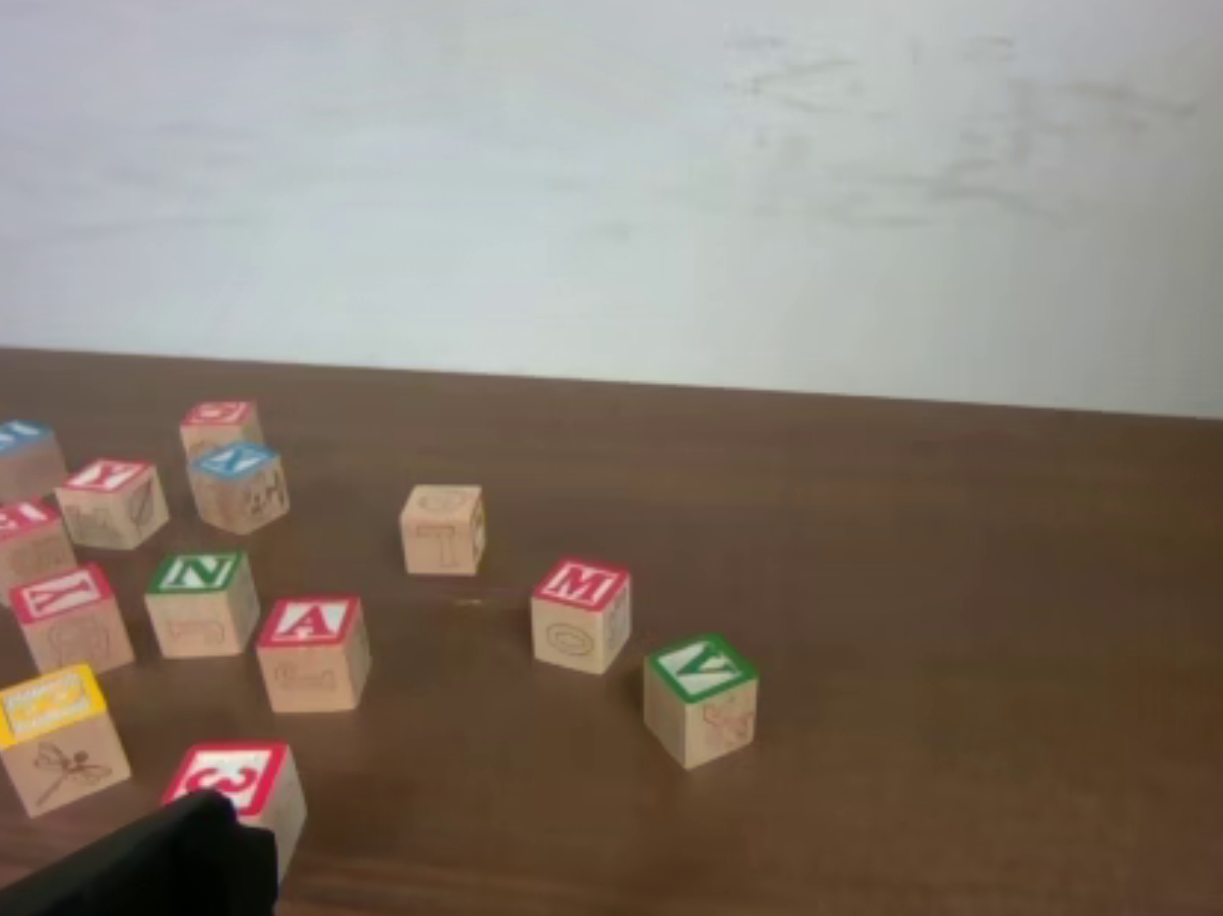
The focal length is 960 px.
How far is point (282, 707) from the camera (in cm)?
35.1
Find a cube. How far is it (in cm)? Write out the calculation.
Position in the image: (51, 725)
Edge pixels: (34, 681), (78, 797)
Apparent size = √((78 − 34)² + (797 − 681)²) = 124 px
Actual size ≈ 4.0 cm
Depth = focal length × actual size ÷ apparent size = 960 × 4.0 ÷ 124 = 31.0 cm
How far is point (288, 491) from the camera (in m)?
0.494
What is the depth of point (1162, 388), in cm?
63.1
